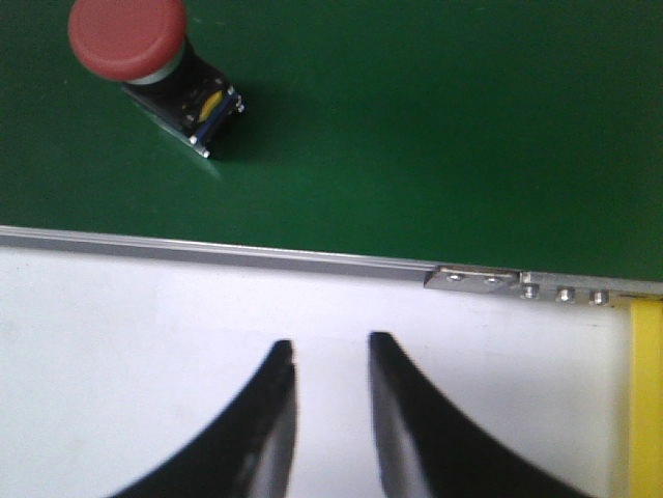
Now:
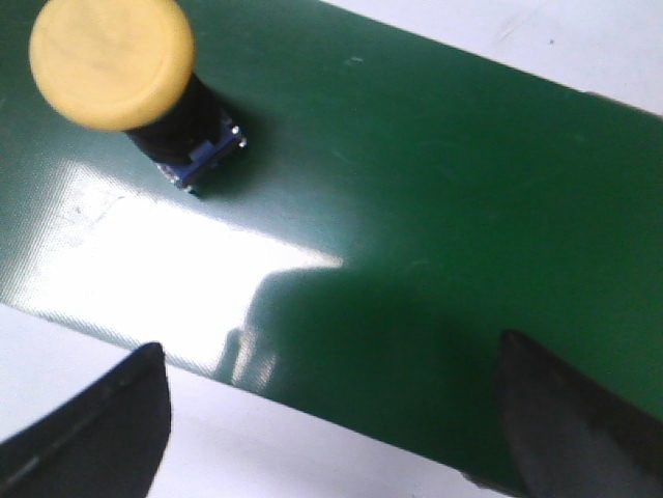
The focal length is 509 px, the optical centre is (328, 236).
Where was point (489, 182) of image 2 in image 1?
[404, 38]
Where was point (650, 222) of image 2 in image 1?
[545, 33]
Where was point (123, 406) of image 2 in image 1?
on the gripper
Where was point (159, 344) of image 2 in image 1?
on the gripper
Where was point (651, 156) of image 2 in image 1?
out of view
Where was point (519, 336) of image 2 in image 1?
on the gripper
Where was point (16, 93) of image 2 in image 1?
[21, 75]
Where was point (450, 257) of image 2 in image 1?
[387, 104]
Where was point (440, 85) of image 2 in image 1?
out of view
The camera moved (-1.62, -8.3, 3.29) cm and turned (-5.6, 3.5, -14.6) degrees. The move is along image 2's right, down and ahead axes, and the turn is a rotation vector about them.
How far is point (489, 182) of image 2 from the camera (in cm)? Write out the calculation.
In image 1: (404, 38)
Lens distortion: small
Without the rotation = (404, 38) rotated by (5.6, -3.5, 14.6) degrees = (431, 4)
Disparity in y = 4 − 182 = -178 px
Pixels from centre = 4 − 236 = -232 px
Depth = (focal length × move down − pixels from centre × move ahead) / disparity = (509 × (-8.3) − (-232) × 3.29) / (-178) = (-4224.7 − (-763.28)) / (-178) = -3461.42 / (-178) = 19.4 cm
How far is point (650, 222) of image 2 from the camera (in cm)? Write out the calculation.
In image 1: (545, 33)
Lens distortion: small
Without the rotation = (545, 33) rotated by (5.6, -3.5, 14.6) degrees = (568, 39)
Disparity in y = 39 − 222 = -183 px
Pixels from centre = 39 − 236 = -197 px
Depth = (focal length × move down − pixels from centre × move ahead) / disparity = (509 × (-8.3) − (-197) × 3.29) / (-183) = (-4224.7 − (-648.13)) / (-183) = -3576.57 / (-183) = 19.5 cm
